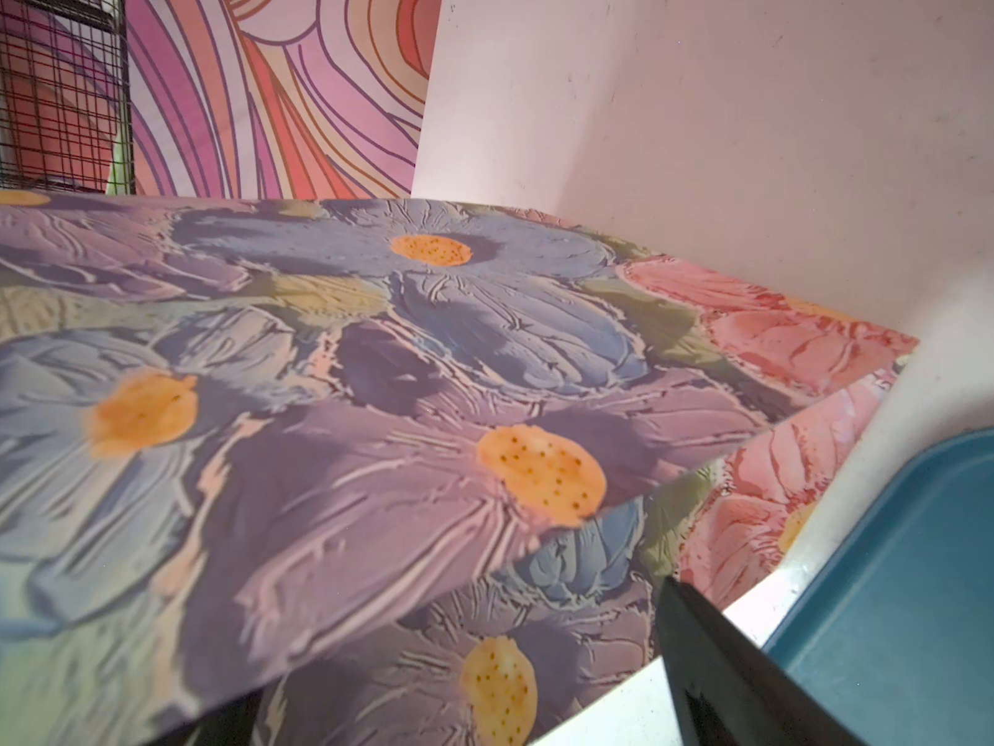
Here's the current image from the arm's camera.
Query: The blue tray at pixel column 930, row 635: how far in front of the fingers, along the direction the hand points?
A. 0.3 inches B. 2.3 inches C. 0.7 inches D. 1.2 inches
Result: D
Query: What planar move lines the claw up with the blue tray, no forward motion?
A. right: 6.4 inches and down: 2.1 inches B. left: 6.4 inches and down: 2.1 inches C. left: 6.4 inches and up: 2.1 inches D. right: 6.4 inches and up: 2.1 inches
Result: A
